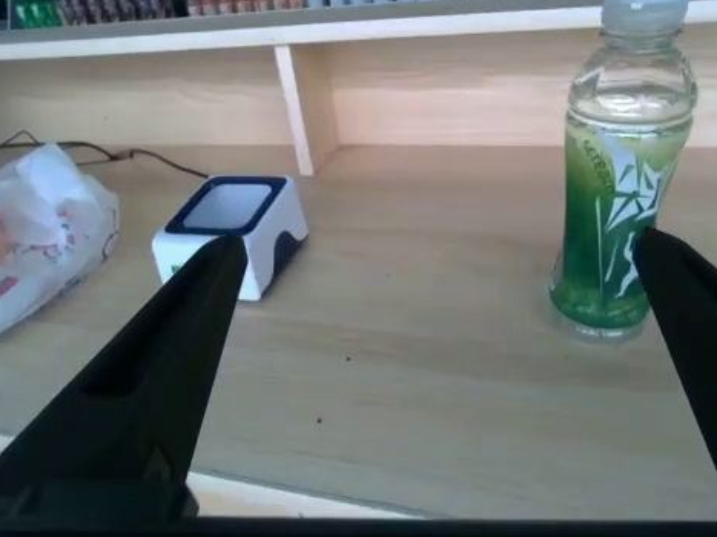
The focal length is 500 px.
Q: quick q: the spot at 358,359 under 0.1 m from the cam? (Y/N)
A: N
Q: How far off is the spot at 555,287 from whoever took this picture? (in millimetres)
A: Somewhere near 332 mm.
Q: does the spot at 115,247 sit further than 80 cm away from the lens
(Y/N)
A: N
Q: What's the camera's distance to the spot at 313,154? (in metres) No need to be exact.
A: Estimated at 0.61 m.
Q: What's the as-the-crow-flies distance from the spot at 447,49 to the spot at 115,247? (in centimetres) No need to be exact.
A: Somewhere around 40 cm.
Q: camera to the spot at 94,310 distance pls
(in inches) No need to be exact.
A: The camera is 16 in from the spot at 94,310.
